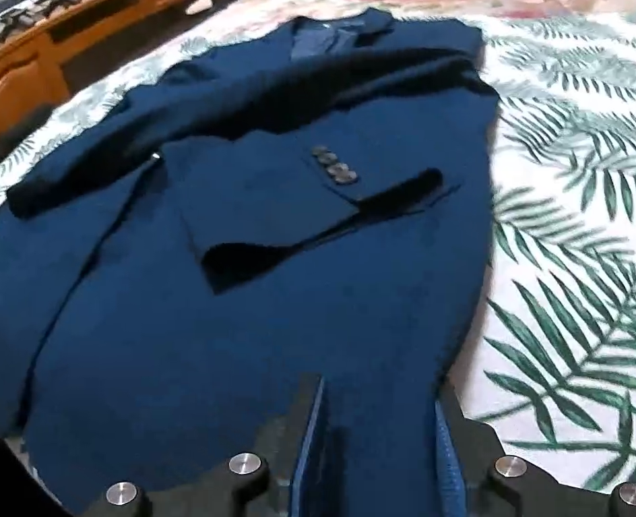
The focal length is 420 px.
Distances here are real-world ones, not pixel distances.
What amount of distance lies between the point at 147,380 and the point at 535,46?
528 mm

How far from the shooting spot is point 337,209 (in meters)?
0.210

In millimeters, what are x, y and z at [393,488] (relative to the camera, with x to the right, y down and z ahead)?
(20, 67, 107)

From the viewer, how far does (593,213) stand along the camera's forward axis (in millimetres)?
190

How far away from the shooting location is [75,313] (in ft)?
0.625

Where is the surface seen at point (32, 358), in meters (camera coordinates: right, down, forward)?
(-0.151, 0.048, 0.175)

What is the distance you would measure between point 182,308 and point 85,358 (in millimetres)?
55

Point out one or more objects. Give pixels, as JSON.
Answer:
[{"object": "desk", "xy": [2, 95]}]

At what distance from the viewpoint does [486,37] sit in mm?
471

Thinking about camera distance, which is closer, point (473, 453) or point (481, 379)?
point (473, 453)

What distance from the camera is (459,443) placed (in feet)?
0.275

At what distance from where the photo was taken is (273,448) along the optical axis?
0.086 metres

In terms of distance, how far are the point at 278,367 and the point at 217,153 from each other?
175mm

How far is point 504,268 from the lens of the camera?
16.9cm

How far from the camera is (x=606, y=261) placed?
16.0 centimetres

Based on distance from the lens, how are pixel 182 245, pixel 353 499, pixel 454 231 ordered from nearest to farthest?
1. pixel 353 499
2. pixel 454 231
3. pixel 182 245

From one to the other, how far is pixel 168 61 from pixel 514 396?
2.613ft

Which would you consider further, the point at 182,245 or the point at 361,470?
the point at 182,245
